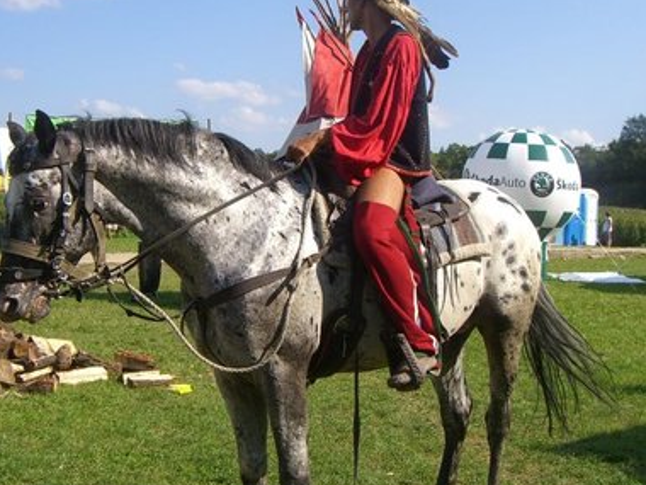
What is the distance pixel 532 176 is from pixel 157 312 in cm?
1483

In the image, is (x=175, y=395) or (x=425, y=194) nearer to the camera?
(x=425, y=194)

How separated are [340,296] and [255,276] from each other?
1.62ft

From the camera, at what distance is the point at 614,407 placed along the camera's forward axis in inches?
322

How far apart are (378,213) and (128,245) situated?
25319mm

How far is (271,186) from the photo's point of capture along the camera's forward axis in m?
4.08

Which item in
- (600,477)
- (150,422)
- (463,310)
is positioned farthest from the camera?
(150,422)

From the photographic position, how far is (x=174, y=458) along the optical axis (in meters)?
6.50

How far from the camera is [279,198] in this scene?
408cm

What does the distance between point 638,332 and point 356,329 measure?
999cm

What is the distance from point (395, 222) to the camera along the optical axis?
4145 mm

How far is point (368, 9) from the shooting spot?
443 cm

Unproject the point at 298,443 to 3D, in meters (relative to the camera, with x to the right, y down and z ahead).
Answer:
(-0.12, 0.94, 4.04)

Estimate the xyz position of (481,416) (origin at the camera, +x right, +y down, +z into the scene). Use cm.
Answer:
(148, 161, 813)

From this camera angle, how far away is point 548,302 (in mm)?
5691

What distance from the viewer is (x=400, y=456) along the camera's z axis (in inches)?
264

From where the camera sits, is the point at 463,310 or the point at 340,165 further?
the point at 463,310

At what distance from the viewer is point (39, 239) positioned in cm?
361

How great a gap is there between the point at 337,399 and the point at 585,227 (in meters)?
32.5

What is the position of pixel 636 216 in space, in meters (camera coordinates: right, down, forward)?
(15.57, -1.28, 43.41)

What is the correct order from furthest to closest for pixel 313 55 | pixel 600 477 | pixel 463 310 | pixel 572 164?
pixel 572 164, pixel 313 55, pixel 600 477, pixel 463 310

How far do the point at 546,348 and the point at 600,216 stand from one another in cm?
4098

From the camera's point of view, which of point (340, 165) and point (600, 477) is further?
point (600, 477)
